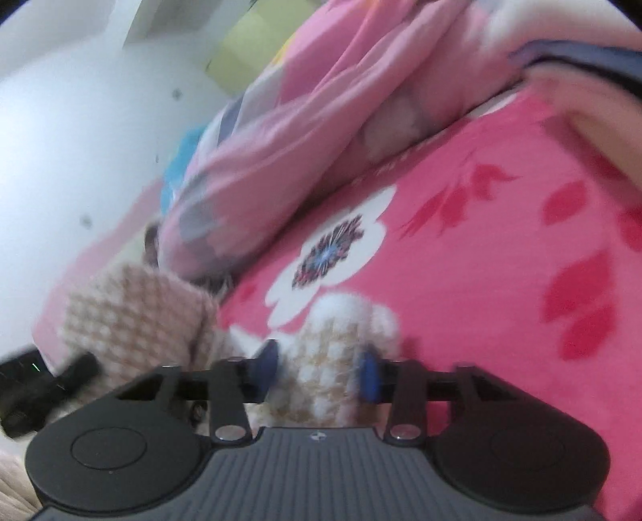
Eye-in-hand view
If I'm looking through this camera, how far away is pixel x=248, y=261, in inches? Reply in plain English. The camera is separated from pixel x=248, y=261 by 26.3in.
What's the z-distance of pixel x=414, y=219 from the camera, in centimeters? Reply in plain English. The camera sees pixel x=414, y=219 at a depth of 30.5cm.
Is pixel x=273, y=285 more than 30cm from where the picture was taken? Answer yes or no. Yes
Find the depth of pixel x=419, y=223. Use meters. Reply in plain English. In camera coordinates, pixel x=419, y=223 has a depth of 0.293m.
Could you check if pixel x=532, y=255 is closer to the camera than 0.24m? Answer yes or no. Yes
